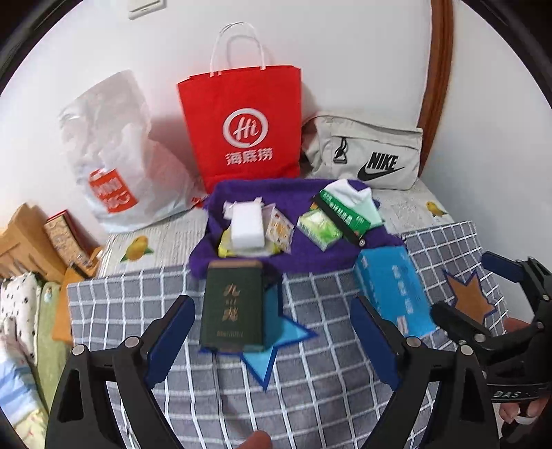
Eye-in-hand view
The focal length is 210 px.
I'd like the distance from the camera to the surface at 111,114. Round it.
Around 21 cm
What is the distance between the camera and the surface at 325,398? Round it.
Around 22 cm
how about the surface at 267,395, is it farther than 10 cm from the camera
Yep
